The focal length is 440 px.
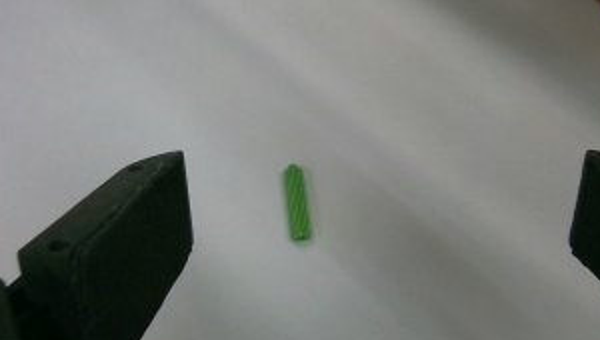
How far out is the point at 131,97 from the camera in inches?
6.50

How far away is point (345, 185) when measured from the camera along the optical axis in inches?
5.80

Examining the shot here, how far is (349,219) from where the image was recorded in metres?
0.143

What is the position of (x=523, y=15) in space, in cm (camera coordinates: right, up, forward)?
(9.2, 6.4, 16.7)

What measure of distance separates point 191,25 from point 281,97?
0.050 metres

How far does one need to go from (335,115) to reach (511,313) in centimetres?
8.6

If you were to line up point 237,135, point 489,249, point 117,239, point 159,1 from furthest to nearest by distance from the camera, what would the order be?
point 159,1, point 237,135, point 489,249, point 117,239

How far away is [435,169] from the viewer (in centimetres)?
14.7

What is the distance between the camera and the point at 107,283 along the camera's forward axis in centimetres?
6.9

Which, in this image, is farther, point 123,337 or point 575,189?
point 575,189

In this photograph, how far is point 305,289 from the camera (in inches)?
5.39

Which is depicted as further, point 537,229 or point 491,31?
point 491,31

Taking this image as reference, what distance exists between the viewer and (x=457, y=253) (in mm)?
137

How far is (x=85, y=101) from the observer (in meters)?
0.166

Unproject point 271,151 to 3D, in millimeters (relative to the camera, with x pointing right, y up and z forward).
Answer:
(-10, 7, 153)

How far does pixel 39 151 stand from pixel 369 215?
11.6 centimetres

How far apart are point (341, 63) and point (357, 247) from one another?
70 mm

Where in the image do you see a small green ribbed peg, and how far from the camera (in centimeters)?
(297, 203), 14.4 centimeters
